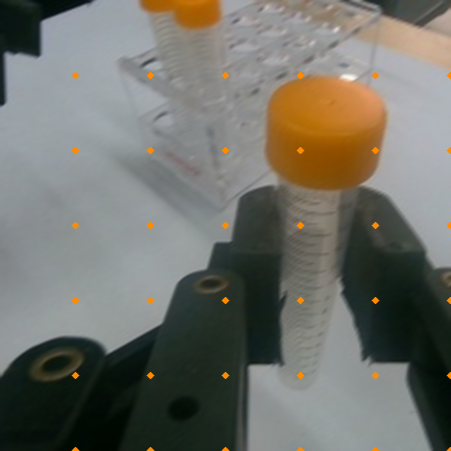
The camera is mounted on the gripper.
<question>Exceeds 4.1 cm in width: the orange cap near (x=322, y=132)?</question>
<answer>No</answer>
